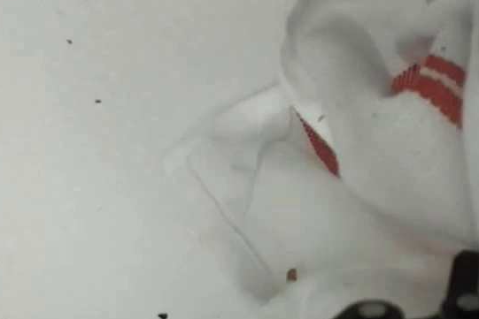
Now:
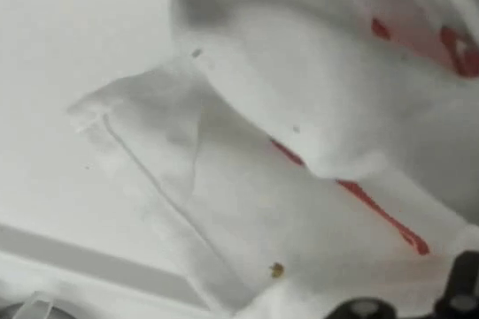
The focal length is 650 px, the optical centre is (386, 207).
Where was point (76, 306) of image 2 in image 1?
out of view
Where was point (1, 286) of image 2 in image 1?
out of view
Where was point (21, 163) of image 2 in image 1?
out of view
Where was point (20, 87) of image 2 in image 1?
out of view
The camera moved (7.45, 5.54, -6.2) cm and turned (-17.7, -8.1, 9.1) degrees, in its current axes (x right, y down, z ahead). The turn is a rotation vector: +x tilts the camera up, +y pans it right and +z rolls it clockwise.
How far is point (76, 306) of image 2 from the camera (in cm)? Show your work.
Same point in image 1: out of view, so can't triangulate
Estimated depth ≈ 52.3 cm
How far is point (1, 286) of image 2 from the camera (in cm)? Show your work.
Same point in image 1: out of view, so can't triangulate
Estimated depth ≈ 51.3 cm
